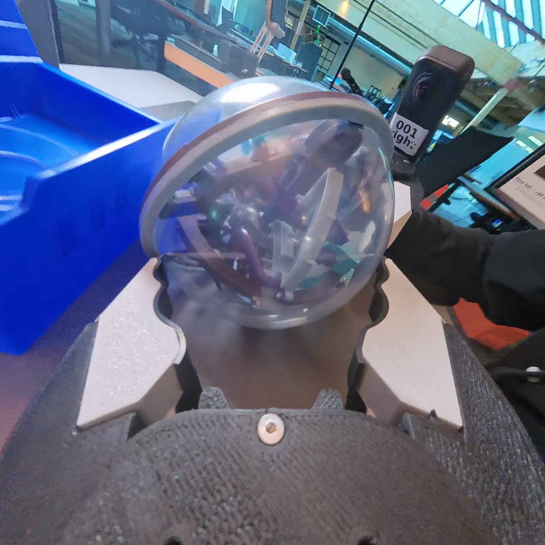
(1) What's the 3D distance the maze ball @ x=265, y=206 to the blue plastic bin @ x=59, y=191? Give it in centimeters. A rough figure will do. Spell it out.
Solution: eight centimetres
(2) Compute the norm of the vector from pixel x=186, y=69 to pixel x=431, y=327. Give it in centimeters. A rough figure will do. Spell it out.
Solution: eighty-one centimetres
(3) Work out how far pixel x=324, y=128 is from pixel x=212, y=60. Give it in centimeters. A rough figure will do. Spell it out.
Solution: seventy-four centimetres
